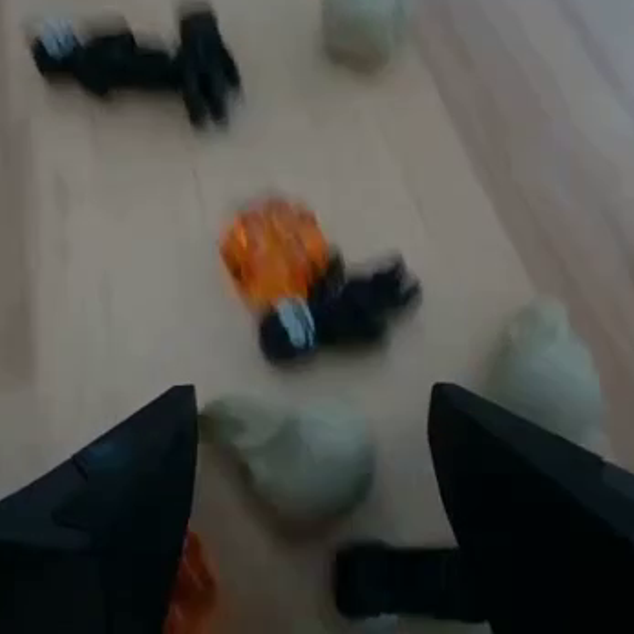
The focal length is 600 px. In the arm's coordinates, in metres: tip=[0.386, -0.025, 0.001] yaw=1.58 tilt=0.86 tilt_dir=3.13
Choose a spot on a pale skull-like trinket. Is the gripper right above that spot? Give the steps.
Pale skull-like trinket: pixel (295, 455)
Where the gripper would land: (312, 409)
Gap right in the picture ≈ -0.004 m
Gap up in the picture ≈ -0.010 m
Picture right, in the arm's axes = (cos(yaw), sin(yaw)) = (cos(1.58), sin(1.58)) = (-0.009, 1.000)
Picture up, in the arm's axes = (-sin(yaw), cos(yaw)) = (-1.000, -0.009)
Move = gap right × picture right + gap up × picture up = -0.004 × (-0.009, 1.000) + (-0.010) × (-1.000, -0.009) = (0.010, -0.004) m
Goal = tip + move = (0.386, -0.025) + (0.010, -0.004) = (0.396, -0.029) m
Distance to move = √(0.010² + (-0.004)²) = 0.011 m
Lined up (within 0.02 m)? 0.011 < 0.02, so yes
